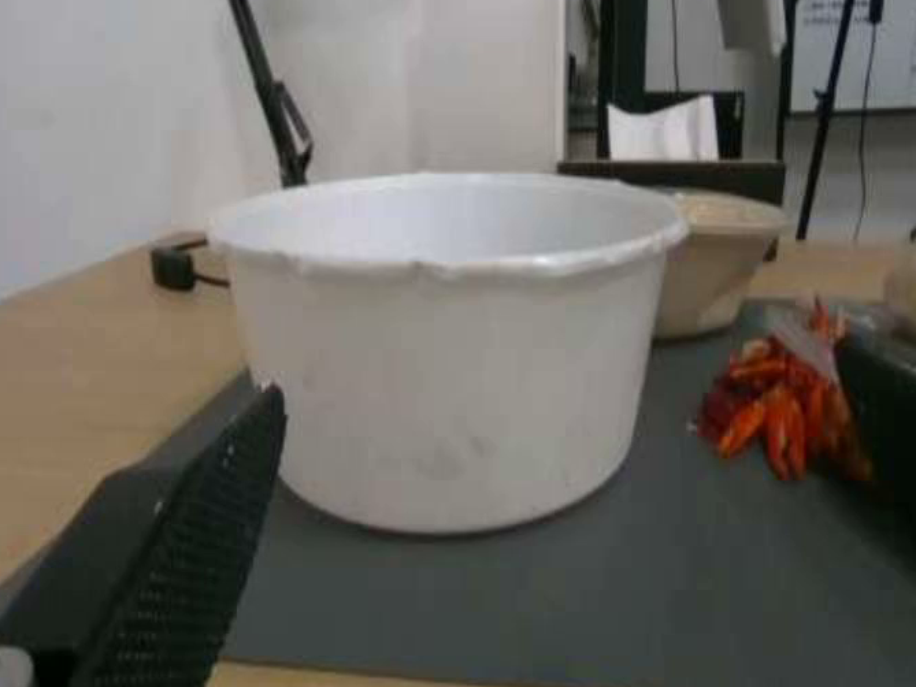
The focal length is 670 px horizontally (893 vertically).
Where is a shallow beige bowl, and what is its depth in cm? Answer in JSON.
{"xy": [734, 229], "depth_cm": 42.7}
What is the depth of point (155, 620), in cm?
7.8
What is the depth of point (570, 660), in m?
0.216
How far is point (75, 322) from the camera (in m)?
0.534
